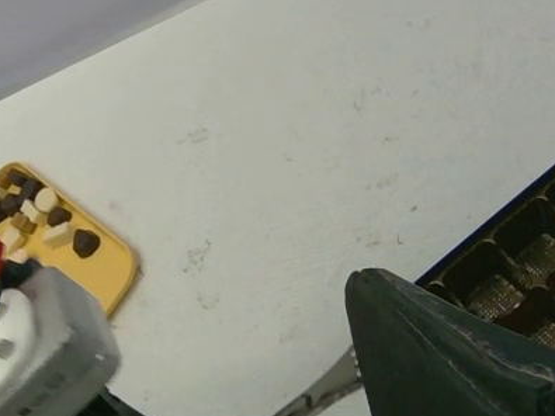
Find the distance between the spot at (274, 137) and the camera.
Maybe 609 mm.

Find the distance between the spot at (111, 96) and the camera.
Maybe 749 mm.

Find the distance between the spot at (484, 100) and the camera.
Maybe 534 mm.

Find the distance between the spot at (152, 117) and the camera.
Maybe 701 mm.

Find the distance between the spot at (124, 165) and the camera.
Maybe 685 mm.

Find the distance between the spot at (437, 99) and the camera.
Maybe 553 mm.

